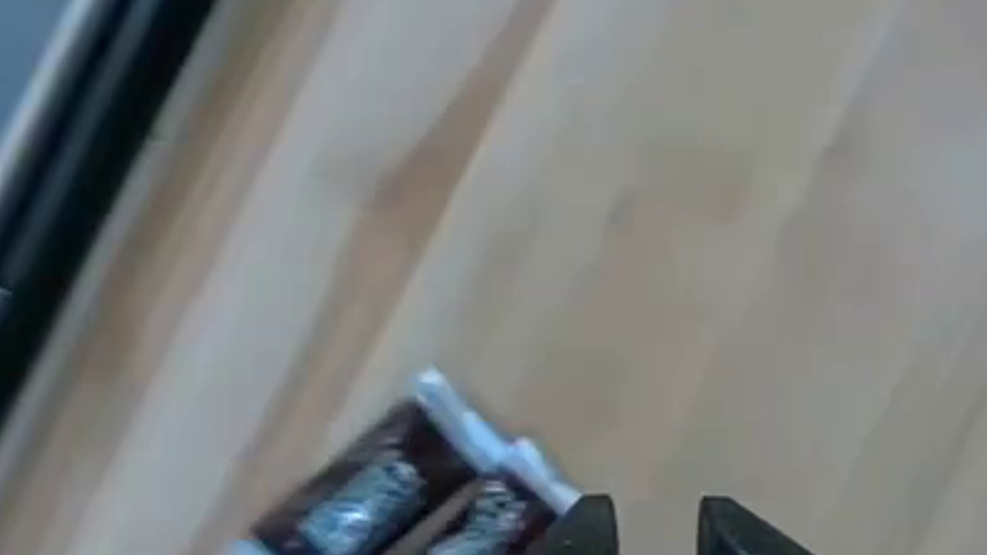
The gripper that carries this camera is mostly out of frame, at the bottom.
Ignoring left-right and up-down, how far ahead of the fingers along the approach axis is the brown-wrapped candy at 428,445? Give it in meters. Roughly 0.108 m ahead of the tips.
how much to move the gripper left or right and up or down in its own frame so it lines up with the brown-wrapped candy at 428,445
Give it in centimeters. Shift 5.6 cm left and 3.3 cm down.
